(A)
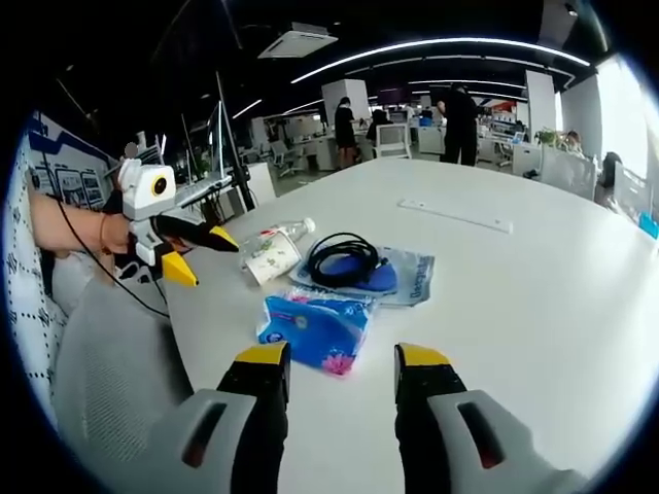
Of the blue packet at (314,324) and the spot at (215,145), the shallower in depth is the blue packet at (314,324).
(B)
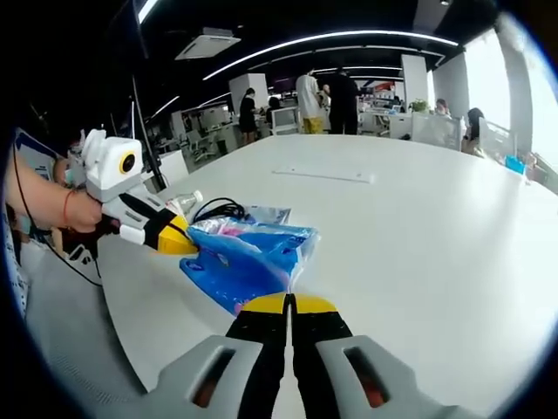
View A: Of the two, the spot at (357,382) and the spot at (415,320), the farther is the spot at (415,320).
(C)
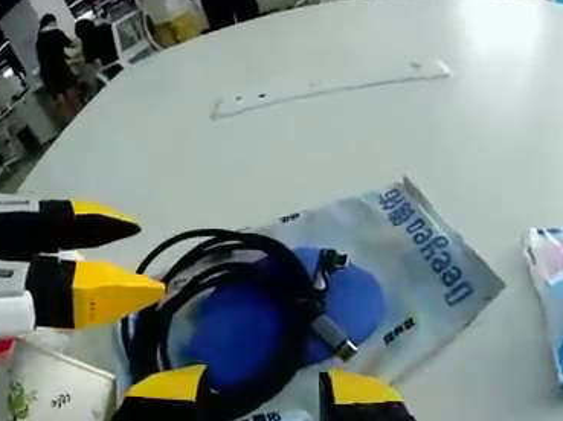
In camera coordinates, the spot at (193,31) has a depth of two hundred twenty-seven centimetres.
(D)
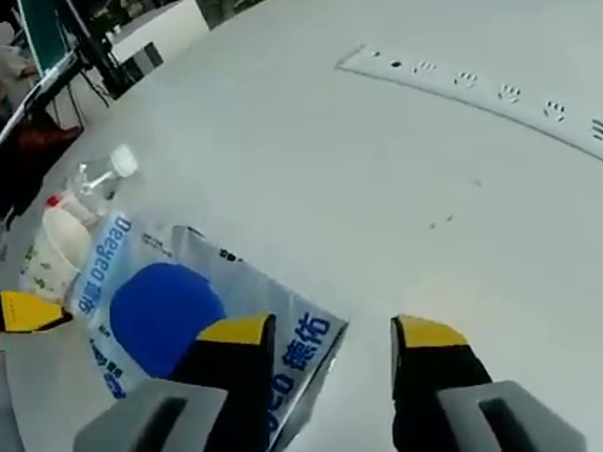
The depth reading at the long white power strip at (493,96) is nineteen centimetres.
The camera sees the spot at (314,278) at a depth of seventeen centimetres.
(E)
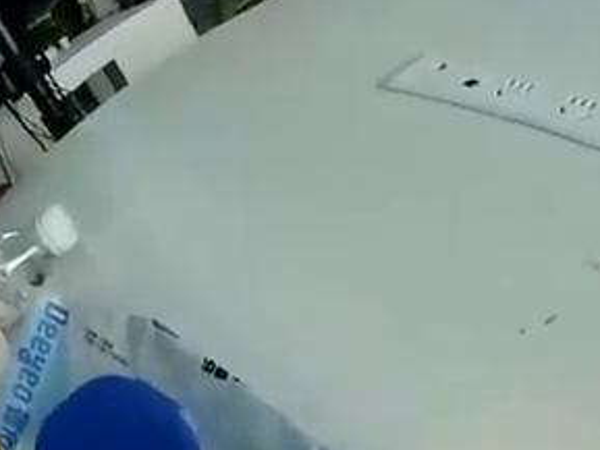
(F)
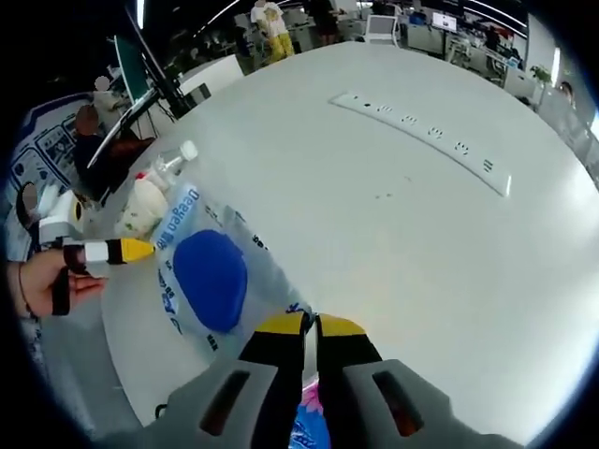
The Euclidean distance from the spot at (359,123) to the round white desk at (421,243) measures eighteen centimetres.
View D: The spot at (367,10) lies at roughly thirty-six centimetres from the camera.
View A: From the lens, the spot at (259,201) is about two hundred five centimetres away.
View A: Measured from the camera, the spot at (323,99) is four hundred fifty-nine centimetres away.
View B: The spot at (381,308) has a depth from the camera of seventeen centimetres.
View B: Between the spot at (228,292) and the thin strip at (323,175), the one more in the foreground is the spot at (228,292).
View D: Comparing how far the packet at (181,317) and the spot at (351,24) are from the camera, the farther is the spot at (351,24).
